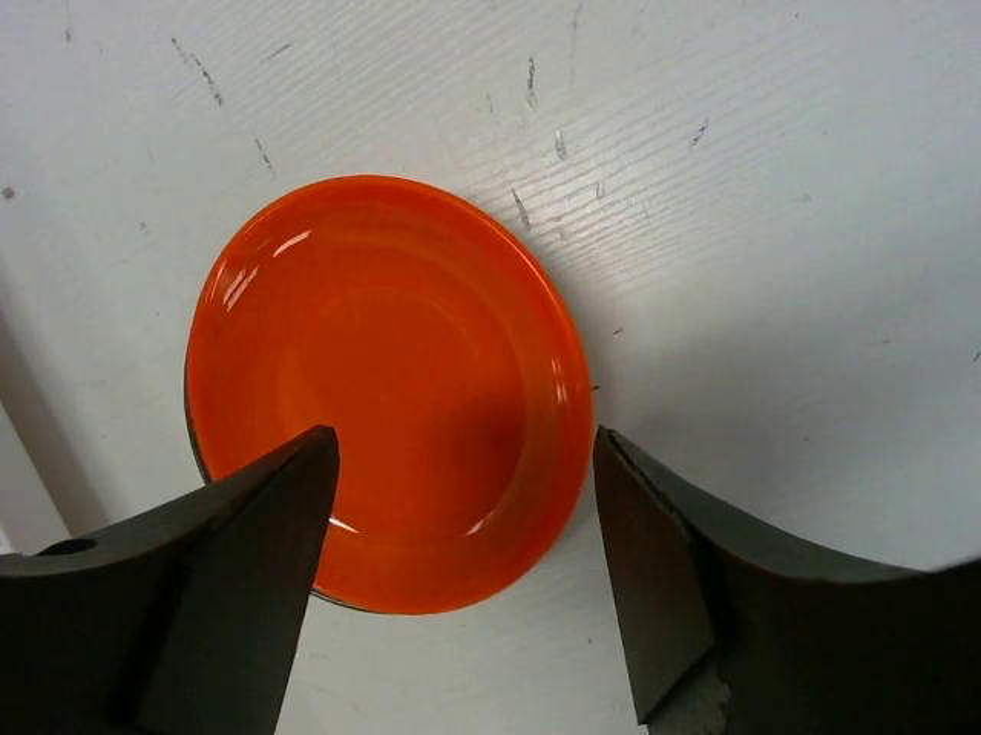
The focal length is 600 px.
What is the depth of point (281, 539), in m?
0.111
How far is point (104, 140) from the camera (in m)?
0.247
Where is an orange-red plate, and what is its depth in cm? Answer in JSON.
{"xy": [391, 383], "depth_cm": 21.7}
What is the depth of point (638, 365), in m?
0.211
